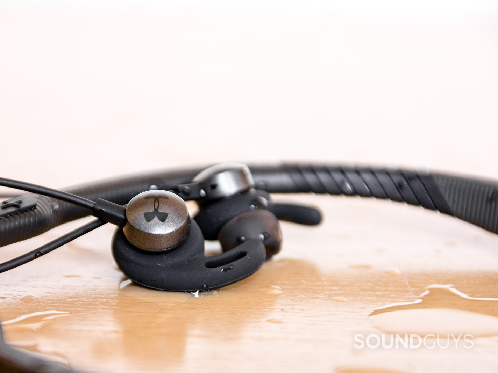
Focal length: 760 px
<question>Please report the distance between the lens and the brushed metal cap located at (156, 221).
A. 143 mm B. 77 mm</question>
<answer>A</answer>
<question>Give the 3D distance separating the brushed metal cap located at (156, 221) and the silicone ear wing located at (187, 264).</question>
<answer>10 mm.</answer>
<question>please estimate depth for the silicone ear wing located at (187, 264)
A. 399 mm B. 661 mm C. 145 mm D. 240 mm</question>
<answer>C</answer>
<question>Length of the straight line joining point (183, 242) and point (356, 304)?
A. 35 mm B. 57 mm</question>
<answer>A</answer>
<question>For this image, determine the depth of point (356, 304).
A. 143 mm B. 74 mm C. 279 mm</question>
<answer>A</answer>
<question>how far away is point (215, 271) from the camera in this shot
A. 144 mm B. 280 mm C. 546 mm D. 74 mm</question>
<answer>A</answer>
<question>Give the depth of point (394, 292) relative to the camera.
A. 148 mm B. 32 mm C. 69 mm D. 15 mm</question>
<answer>A</answer>
